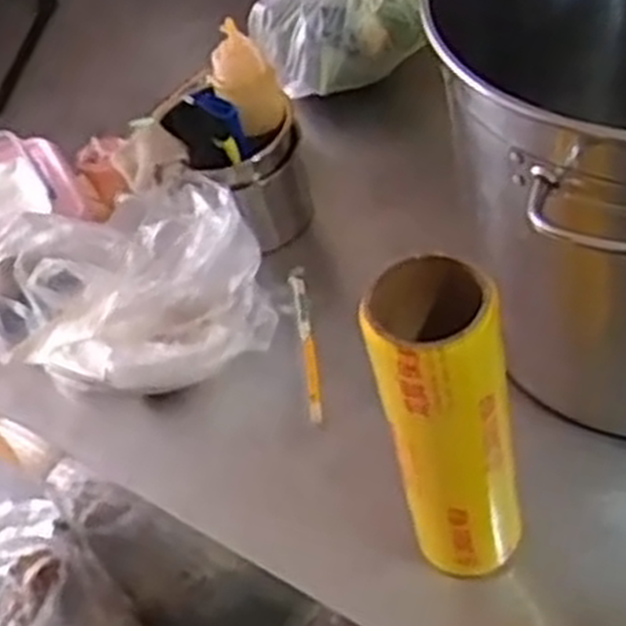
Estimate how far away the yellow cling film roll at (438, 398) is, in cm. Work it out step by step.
Edge pixels: (420, 254), (467, 579)
True span: about 25.1 cm
Apparent span = sqrt((467 - 420)^2 + (579 - 254)^2) = 328 px
Focal length: about 980 px
Depth = focal length * true span / apparent span = 980 * 25.1 / 328 = 75.0 cm
